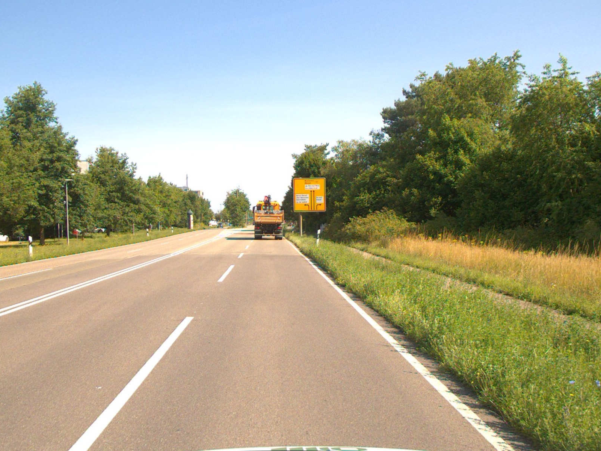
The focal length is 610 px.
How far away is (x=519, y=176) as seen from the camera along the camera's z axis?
3476 centimetres

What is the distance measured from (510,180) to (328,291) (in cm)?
2434

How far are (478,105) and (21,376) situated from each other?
44.3 meters

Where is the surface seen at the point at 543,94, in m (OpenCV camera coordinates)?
(12.91, -6.63, 32.49)

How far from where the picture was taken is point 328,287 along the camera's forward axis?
48.4ft

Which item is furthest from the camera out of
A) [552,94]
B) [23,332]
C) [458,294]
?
[552,94]

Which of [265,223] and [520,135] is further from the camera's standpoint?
[265,223]

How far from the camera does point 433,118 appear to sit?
50.2 m

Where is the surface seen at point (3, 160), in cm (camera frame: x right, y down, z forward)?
(-2204, -462, 4451)

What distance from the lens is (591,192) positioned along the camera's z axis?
30.6 m

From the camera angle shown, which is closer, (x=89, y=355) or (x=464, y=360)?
(x=464, y=360)

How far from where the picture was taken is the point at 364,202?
163 feet

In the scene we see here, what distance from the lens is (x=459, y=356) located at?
6359 mm

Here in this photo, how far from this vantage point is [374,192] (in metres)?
49.9

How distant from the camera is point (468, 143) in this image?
44.2 m

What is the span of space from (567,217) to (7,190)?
1374 inches

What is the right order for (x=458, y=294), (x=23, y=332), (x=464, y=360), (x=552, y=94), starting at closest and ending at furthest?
(x=464, y=360) < (x=23, y=332) < (x=458, y=294) < (x=552, y=94)

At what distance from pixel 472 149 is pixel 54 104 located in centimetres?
3826

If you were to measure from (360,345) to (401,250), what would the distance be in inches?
907

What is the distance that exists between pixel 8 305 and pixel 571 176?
27.7 meters

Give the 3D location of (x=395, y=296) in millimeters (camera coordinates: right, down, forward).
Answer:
(1642, 1178, 10563)

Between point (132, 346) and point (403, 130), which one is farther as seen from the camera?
point (403, 130)

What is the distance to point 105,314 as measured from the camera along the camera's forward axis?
10026 mm
